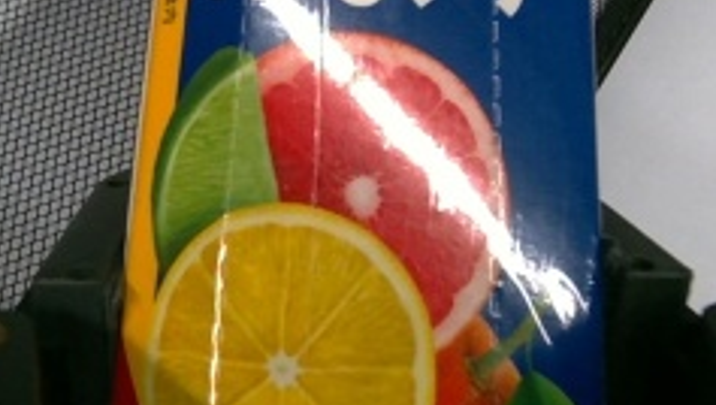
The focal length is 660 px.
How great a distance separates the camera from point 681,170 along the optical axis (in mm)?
228

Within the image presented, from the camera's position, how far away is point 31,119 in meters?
0.206

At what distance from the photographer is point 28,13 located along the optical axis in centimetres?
21.3

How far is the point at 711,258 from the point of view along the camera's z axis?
22.3cm

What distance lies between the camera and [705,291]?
22.1cm

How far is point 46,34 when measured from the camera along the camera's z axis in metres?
0.212

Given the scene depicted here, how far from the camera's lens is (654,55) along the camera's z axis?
235mm

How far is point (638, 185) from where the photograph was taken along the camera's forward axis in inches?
8.85

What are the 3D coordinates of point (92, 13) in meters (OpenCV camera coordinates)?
(-0.092, -0.066, 0.215)

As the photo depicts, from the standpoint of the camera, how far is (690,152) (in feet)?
0.753

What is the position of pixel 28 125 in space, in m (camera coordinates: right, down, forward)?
(-0.109, -0.025, 0.205)
